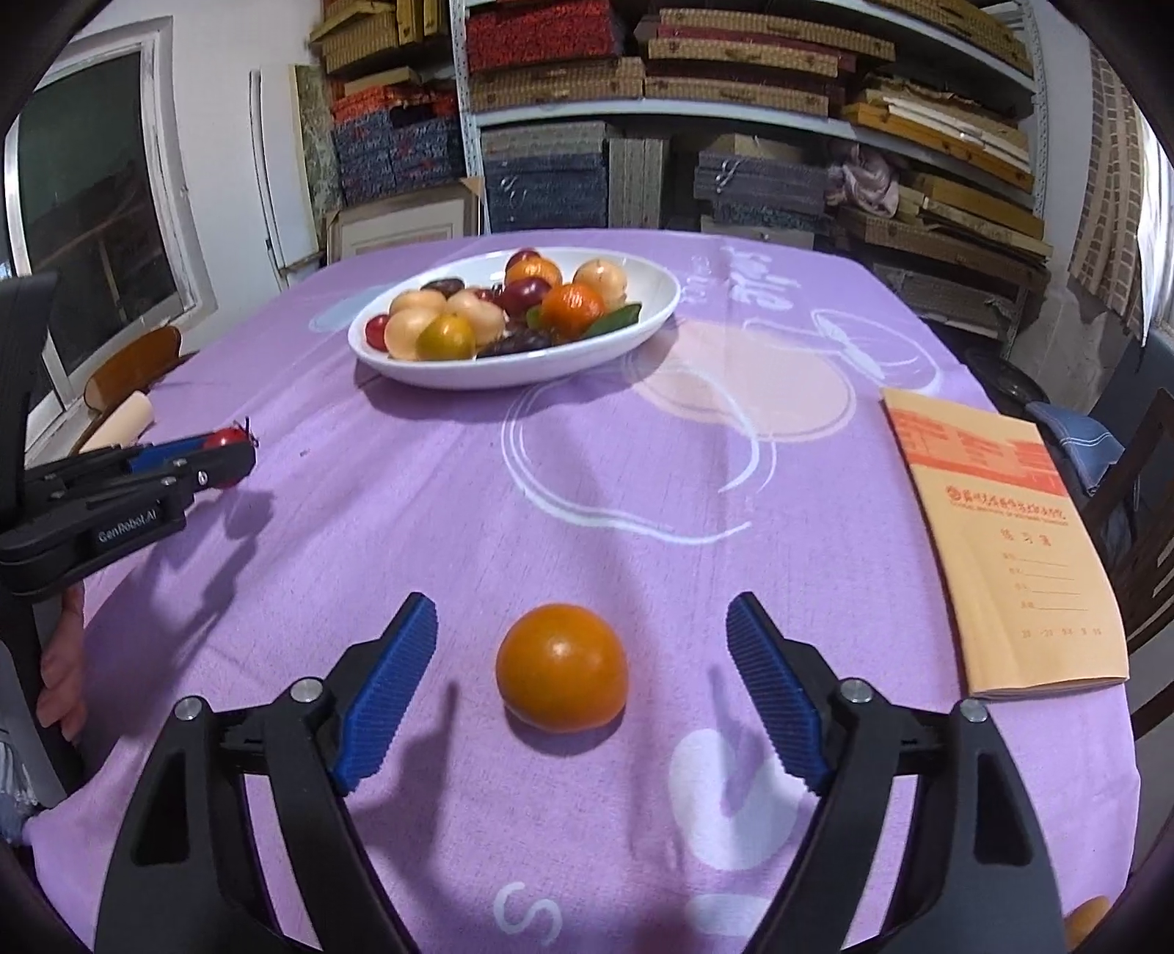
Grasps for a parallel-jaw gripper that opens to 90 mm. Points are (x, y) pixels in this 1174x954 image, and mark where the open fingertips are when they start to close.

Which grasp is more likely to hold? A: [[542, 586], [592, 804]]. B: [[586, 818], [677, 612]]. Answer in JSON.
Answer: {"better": "A", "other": "slips"}

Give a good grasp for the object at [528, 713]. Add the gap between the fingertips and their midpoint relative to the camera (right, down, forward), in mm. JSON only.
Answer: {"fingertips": [[471, 702], [657, 663]], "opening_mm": 61, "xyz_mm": [-4, 64, 133]}

